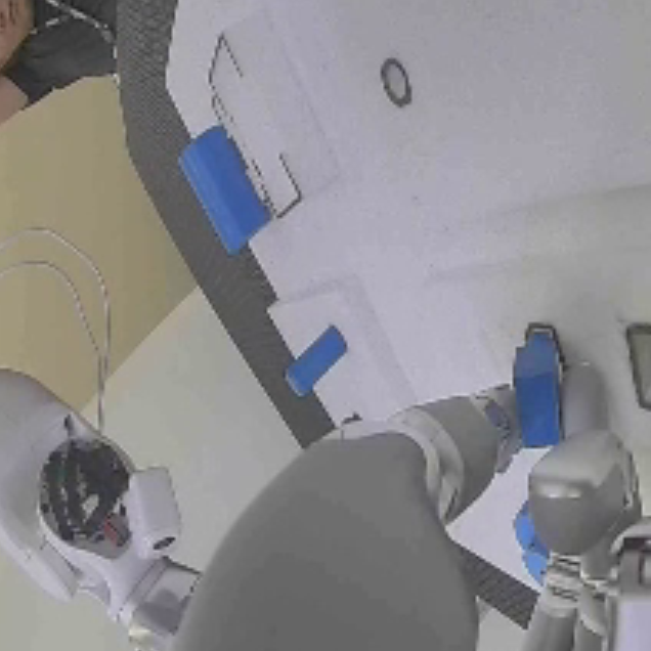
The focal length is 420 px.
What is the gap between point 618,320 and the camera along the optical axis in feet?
0.30

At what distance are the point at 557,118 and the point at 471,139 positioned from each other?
0.03 metres

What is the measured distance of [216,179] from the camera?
26.7 cm

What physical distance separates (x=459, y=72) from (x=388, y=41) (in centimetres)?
2.8

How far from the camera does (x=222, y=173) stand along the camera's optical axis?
26.8cm

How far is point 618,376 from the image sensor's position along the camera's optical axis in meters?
0.10

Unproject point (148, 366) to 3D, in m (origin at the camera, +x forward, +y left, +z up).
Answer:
(1.519, 0.636, -0.086)

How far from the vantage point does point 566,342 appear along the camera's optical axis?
11.3 centimetres

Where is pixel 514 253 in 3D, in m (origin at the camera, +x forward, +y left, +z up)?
(0.123, -0.056, 0.020)

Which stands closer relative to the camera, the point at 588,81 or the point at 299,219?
the point at 588,81

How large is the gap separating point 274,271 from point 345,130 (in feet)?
0.57

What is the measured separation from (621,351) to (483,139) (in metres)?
0.06

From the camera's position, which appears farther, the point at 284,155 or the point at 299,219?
the point at 299,219

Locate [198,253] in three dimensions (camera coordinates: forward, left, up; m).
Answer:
(0.571, 0.168, 0.079)

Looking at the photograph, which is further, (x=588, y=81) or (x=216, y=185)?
(x=216, y=185)

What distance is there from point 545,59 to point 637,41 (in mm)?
22

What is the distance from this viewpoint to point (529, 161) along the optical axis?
0.319 feet

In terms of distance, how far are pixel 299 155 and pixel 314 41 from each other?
3.9 cm

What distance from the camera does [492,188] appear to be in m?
0.11

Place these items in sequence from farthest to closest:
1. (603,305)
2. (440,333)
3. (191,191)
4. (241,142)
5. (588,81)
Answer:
(191,191) > (241,142) > (440,333) > (603,305) > (588,81)

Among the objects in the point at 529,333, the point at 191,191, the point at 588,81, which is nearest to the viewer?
the point at 588,81

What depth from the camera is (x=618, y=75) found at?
0.07m

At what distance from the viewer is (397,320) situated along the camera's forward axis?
0.21 metres
